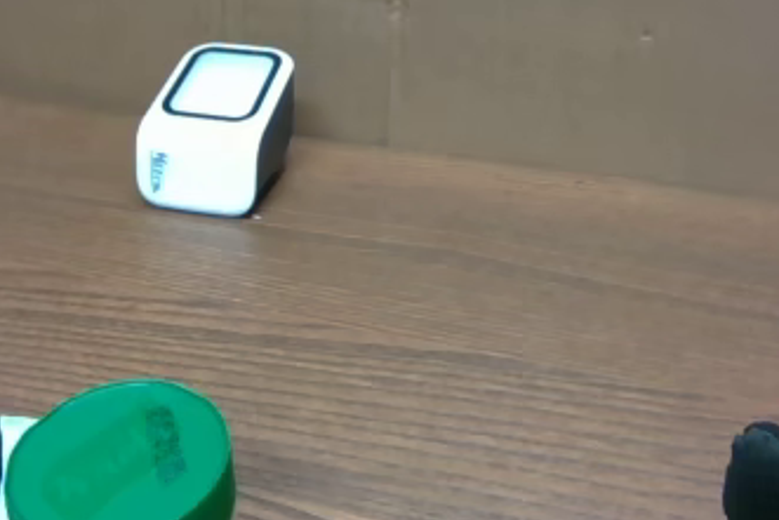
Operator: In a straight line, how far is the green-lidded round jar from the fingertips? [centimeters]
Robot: 15.6 centimetres.
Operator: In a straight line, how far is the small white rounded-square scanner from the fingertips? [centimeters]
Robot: 44.7 centimetres.
